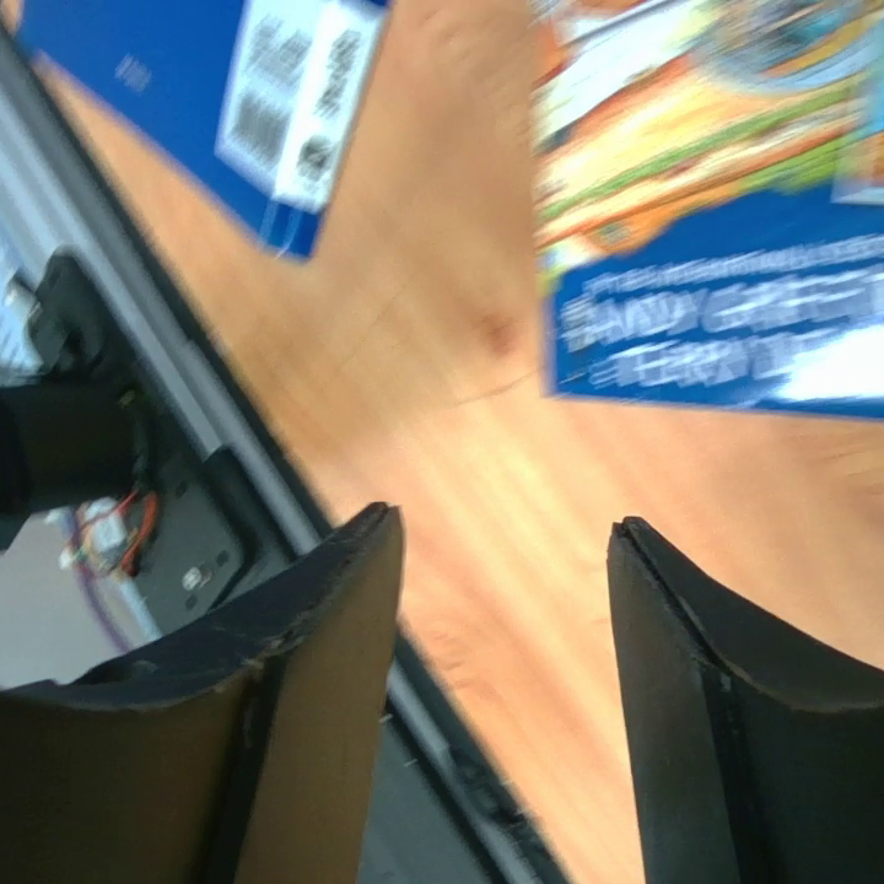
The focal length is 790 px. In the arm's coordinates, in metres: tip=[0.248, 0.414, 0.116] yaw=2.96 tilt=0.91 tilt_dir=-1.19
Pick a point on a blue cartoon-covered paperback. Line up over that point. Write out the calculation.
Blue cartoon-covered paperback: at (836, 167)
Going straight down, the gripper lands at: (696, 454)
Offset right in the image ≈ 0.042 m
Offset up in the image ≈ 0.073 m
Image right, in the arm's axes = (cos(yaw), sin(yaw)) = (cos(2.96), sin(2.96)) = (-0.984, 0.181)
Image up, in the arm's axes = (-sin(yaw), cos(yaw)) = (-0.181, -0.984)
Move = offset right × image right + offset up × image up = 0.042 × (-0.984, 0.181) + 0.073 × (-0.181, -0.984) = (-0.055, -0.064) m
Goal = tip + move = (0.248, 0.414) + (-0.055, -0.064) = (0.193, 0.350) m
Distance to move = √((-0.055)² + (-0.064)²) = 0.084 m
Already lined up (within 0.02 m)? 0.084 ≥ 0.02, so no
